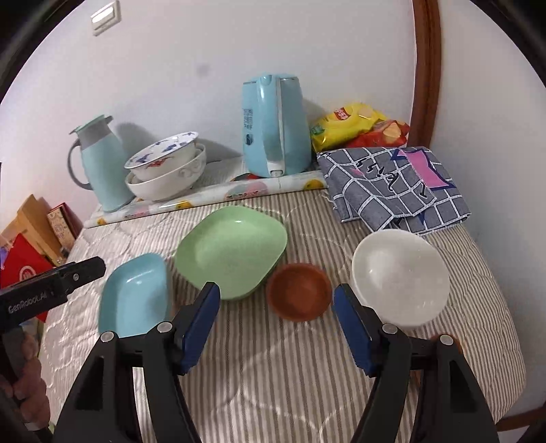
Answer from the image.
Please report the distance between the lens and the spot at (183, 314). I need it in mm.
79 mm
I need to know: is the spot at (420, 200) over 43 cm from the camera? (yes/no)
no
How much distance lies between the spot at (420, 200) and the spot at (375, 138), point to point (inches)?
6.4 in
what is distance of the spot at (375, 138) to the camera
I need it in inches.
14.6 in
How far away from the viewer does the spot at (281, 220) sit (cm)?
34.4 cm
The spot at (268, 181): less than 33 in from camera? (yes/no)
yes
